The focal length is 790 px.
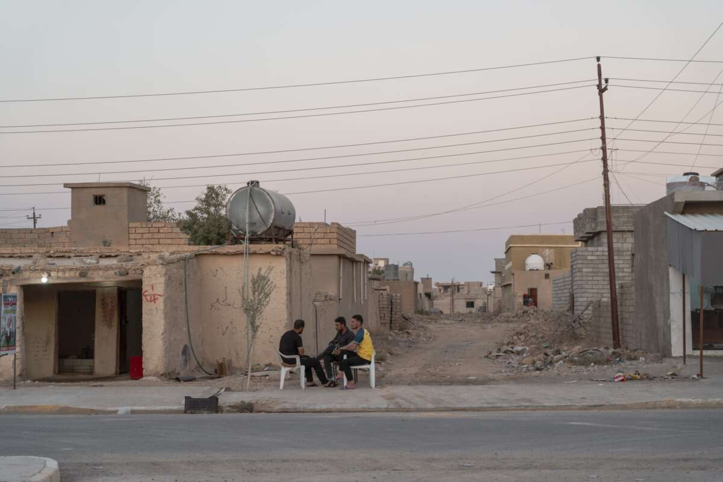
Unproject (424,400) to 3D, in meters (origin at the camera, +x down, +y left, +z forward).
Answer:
(2.70, -1.06, 13.37)

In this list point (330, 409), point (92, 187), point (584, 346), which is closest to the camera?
point (330, 409)

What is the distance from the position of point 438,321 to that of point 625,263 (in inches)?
982

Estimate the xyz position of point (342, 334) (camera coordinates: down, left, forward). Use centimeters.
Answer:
(183, 37, 1551)

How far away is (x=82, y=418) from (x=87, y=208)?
2255cm

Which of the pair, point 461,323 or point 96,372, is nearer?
point 96,372

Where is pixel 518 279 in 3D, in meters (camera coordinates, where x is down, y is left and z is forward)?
(2.77, -11.18, 56.50)

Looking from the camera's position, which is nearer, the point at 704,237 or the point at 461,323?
the point at 704,237

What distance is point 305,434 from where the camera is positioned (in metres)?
9.65

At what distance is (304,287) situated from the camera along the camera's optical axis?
20.0 meters

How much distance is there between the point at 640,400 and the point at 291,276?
8.72m

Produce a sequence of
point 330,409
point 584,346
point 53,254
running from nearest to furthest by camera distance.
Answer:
point 330,409 < point 53,254 < point 584,346

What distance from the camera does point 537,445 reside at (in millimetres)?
8617

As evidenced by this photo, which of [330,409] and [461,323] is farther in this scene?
[461,323]

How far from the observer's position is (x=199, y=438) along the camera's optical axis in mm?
9352

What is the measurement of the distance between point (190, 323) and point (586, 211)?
66.6 feet

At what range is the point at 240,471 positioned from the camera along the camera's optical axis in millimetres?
7582

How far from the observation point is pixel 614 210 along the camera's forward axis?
32.2 m

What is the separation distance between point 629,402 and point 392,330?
2847 centimetres

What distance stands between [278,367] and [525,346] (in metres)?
11.7

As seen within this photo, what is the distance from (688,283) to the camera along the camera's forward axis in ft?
60.6

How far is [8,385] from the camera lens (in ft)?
53.5

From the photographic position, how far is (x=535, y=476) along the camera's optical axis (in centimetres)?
720
